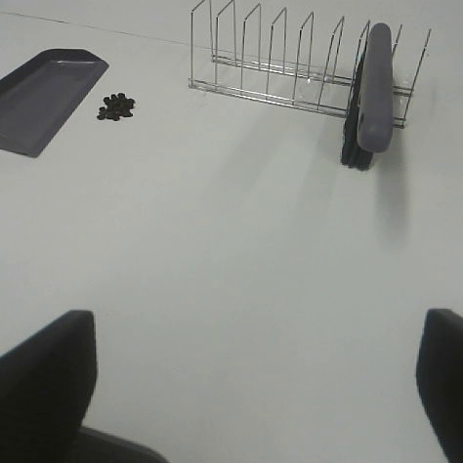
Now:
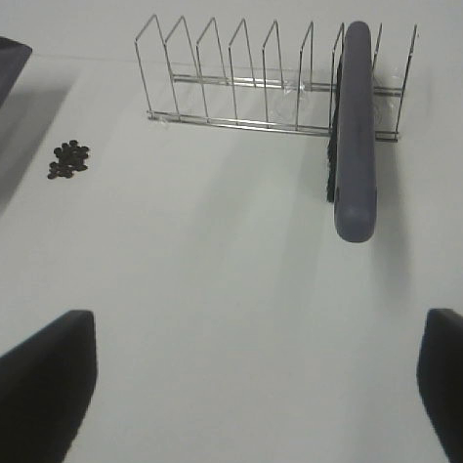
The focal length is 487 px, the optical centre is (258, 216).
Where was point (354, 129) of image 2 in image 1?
[376, 82]
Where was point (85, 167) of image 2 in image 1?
[131, 114]
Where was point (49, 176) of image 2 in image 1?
[98, 117]
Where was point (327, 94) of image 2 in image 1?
[347, 87]
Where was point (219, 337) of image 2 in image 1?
[241, 249]
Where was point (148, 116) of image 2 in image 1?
[189, 84]
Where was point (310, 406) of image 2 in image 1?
[316, 306]
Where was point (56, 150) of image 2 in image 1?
[105, 99]
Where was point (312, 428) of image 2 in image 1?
[317, 321]
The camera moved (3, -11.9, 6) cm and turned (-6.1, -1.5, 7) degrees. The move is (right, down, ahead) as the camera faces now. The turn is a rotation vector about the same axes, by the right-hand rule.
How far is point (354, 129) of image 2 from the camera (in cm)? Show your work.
Same point in image 1: (376, 82)
Lens distortion: small
With the camera's turn undone = (376, 82) rotated by (6.1, 1.5, -7) degrees = (373, 8)
Shift in y = 8 − 129 = -121 px
Pixels from centre = 8 − 216 = -208 px
Depth = (focal length × move down − pixels from centre × move ahead) / shift = (487 × (-11.9) − (-208) × 6) / (-121) = (-5795.3 − (-1248)) / (-121) = -4547.3 / (-121) = 37.6 cm
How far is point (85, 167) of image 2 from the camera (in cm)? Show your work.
Same point in image 1: (131, 114)
Lens distortion: small
With the camera's turn undone = (131, 114) rotated by (6.1, 1.5, -7) degrees = (126, 75)
Shift in y = 75 − 167 = -92 px
Pixels from centre = 75 − 216 = -141 px
Depth = (focal length × move down − pixels from centre × move ahead) / shift = (487 × (-11.9) − (-141) × 6) / (-92) = (-5795.3 − (-846)) / (-92) = -4949.3 / (-92) = 53.8 cm
